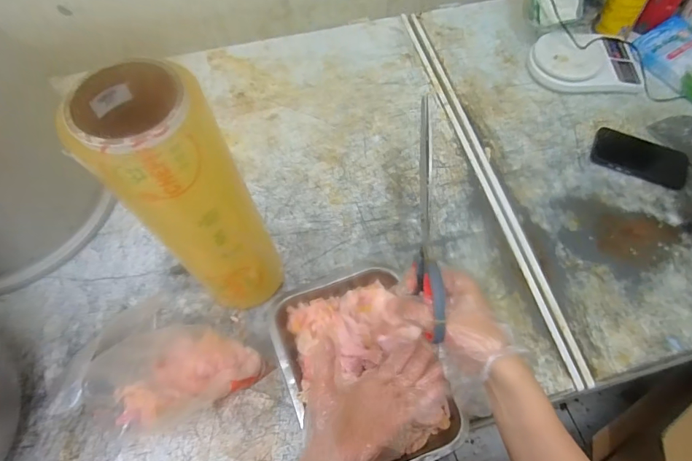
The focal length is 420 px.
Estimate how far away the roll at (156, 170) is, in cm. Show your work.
Endpoints: (77, 82), (281, 288)
True size ≈ 30.2 cm
Apparent size = √((281 - 77)² + (288 - 82)²) = 290 px
Distance from the camera = focal length × true size / apparent size = 420 × 30.2 / 290 = 43.7 cm
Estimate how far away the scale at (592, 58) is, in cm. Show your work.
Endpoints: (527, 65), (639, 65)
True size ≈ 20.2 cm
Apparent size = 639 - 527 = 112 px
Distance from the camera = focal length × true size / apparent size = 420 × 20.2 / 112 = 75.8 cm
